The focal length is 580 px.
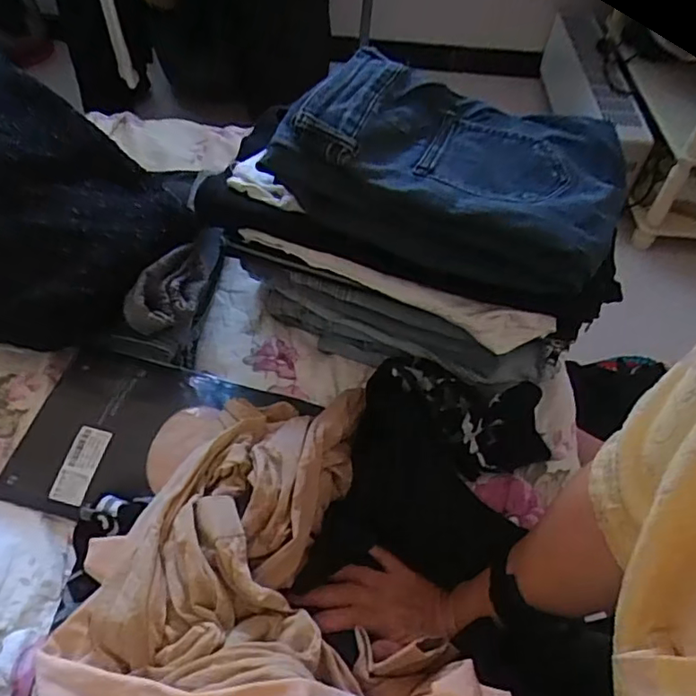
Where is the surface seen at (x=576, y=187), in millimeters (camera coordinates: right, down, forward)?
(201, -142, 512)

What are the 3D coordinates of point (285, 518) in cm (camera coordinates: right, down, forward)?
(-5.0, 13.6, 46.3)

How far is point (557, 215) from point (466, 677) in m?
0.36

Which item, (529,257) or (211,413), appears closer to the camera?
(529,257)

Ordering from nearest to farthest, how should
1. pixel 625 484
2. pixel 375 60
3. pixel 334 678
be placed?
pixel 625 484 < pixel 334 678 < pixel 375 60

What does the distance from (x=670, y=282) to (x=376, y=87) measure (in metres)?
1.30

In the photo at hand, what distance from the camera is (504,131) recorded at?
22.21 inches

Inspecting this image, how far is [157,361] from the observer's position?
0.60m

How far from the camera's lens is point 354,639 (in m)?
0.46

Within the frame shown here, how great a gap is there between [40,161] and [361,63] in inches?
13.66

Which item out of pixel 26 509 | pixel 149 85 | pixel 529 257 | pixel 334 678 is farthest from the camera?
pixel 149 85

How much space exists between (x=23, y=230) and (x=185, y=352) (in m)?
0.19

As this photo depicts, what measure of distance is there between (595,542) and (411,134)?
0.38 metres

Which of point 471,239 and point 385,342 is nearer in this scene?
point 471,239

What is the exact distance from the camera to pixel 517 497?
1.833 ft

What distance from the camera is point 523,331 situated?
1.794 feet

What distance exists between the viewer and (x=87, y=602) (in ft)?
1.45

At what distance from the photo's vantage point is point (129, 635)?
1.343 feet

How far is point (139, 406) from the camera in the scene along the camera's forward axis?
0.55 meters

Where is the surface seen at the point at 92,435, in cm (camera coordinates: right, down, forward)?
(-23.6, 8.1, 53.7)

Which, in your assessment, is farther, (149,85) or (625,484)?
(149,85)

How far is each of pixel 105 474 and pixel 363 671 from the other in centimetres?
28.1

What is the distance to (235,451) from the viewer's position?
1.580ft
